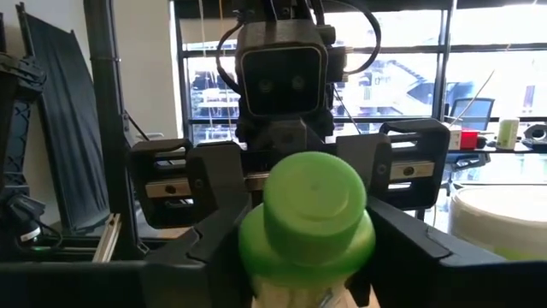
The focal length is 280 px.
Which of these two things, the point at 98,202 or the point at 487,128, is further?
the point at 487,128

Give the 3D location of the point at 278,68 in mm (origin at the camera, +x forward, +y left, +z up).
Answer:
(155, 0, 47)

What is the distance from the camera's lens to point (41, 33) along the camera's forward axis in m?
2.055

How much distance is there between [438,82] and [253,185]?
375.7cm

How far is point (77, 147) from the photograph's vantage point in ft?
7.660

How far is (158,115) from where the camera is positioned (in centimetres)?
313.9

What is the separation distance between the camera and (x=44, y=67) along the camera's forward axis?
204.5cm

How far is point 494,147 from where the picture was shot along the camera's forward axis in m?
1.954

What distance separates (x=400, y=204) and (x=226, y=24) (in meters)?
3.331

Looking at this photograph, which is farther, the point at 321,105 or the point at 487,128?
the point at 487,128

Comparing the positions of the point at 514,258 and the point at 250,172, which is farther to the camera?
the point at 514,258

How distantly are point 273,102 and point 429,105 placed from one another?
371.1cm

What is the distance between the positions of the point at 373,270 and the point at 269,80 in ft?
0.371

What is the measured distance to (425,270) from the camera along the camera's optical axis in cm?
6.1

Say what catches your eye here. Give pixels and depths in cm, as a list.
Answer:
- green cap [314,198]: 6.2 cm

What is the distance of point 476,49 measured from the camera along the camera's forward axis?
3154mm

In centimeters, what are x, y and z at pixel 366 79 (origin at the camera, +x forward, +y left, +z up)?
(338.0, -107.1, 91.0)

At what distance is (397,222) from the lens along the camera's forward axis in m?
0.077
